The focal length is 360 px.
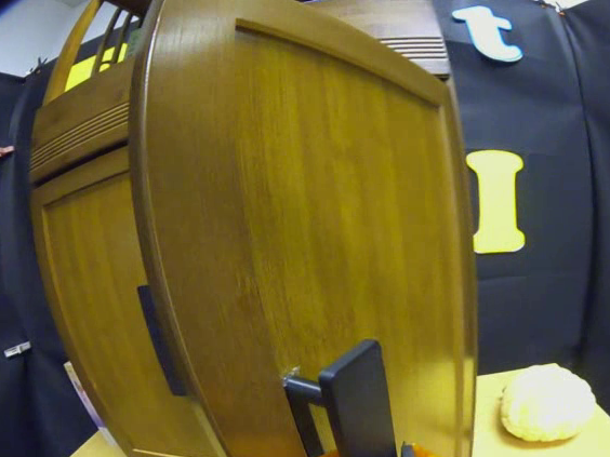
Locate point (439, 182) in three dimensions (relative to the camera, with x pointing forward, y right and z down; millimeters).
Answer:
(198, 80, -34)

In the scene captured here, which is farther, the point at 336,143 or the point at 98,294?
the point at 98,294

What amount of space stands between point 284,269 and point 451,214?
135mm

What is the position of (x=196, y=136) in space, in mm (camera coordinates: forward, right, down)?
(97, -33, -32)

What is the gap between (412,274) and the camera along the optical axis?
17.1cm

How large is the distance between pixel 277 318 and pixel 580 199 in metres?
0.969

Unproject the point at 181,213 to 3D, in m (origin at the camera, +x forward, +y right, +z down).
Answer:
(0.092, -0.034, -0.006)

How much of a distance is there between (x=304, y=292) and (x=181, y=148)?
6.9cm

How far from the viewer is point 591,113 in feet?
2.307

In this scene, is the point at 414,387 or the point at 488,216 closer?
the point at 414,387

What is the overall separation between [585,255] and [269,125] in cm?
98.2

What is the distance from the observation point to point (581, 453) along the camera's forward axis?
0.833ft

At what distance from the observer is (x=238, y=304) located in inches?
4.03

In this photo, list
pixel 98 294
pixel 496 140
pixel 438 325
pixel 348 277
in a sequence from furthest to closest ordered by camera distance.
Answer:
1. pixel 496 140
2. pixel 98 294
3. pixel 438 325
4. pixel 348 277

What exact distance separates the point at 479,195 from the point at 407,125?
2.353ft

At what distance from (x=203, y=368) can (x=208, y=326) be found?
0.014m

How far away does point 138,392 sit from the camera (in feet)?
0.955

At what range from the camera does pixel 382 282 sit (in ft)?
0.504

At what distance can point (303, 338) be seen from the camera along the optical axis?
0.118m

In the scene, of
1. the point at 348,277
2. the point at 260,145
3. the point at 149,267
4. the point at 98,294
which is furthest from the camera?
the point at 98,294

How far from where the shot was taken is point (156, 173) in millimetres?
88

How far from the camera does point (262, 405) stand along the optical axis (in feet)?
0.335

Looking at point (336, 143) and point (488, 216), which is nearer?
point (336, 143)
